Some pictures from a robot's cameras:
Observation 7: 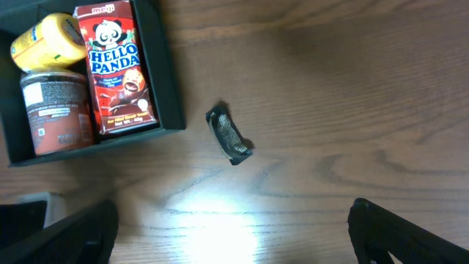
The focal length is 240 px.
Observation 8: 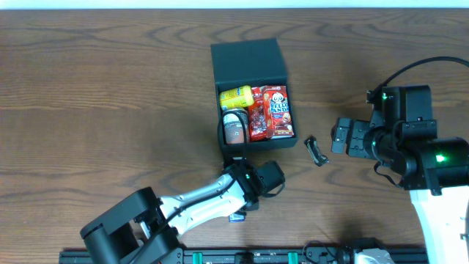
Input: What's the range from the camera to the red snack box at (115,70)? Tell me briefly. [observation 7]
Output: 25.6 cm from the camera.
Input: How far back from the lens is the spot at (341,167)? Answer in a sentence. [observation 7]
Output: It's 31.9 cm away.
